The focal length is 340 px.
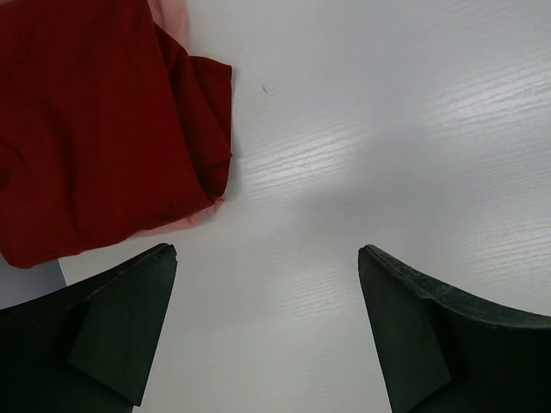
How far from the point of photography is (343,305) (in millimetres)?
309

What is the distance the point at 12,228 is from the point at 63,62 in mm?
159

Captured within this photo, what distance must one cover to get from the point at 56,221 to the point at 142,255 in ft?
0.704

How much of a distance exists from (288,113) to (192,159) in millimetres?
92

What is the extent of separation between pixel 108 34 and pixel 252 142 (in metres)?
0.137

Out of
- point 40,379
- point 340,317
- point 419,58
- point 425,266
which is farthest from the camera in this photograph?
point 340,317

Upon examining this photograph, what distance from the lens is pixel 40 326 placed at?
2.62 inches

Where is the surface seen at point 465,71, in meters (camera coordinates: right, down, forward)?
(0.145, -0.108, 0.259)

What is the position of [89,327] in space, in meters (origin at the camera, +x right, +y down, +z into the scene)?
(-0.047, 0.029, 0.084)

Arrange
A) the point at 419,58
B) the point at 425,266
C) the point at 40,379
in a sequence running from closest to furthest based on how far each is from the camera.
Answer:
1. the point at 40,379
2. the point at 419,58
3. the point at 425,266

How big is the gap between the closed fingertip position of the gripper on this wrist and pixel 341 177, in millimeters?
162

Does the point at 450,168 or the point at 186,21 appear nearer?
the point at 450,168

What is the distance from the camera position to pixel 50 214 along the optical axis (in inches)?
11.21

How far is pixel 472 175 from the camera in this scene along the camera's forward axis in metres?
0.268

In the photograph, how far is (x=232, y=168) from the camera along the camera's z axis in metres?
0.313

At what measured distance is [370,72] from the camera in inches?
10.80

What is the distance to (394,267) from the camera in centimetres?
11.0

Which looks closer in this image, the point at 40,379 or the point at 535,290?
the point at 40,379

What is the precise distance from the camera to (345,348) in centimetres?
31.4

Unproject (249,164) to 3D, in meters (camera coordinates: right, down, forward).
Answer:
(-0.026, -0.043, 0.309)

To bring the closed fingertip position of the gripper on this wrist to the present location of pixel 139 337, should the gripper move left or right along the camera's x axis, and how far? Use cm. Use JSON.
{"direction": "left", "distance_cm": 4.1}

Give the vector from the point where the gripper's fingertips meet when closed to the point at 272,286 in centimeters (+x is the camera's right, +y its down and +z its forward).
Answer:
(0.1, 5.5, 17.2)

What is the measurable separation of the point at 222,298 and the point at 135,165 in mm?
152

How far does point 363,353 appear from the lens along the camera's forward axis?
311 millimetres

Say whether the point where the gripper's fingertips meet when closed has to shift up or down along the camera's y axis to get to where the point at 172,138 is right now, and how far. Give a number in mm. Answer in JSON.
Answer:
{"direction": "up", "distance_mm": 73}

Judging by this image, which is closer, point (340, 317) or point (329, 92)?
point (329, 92)

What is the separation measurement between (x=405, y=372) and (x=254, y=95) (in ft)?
0.851
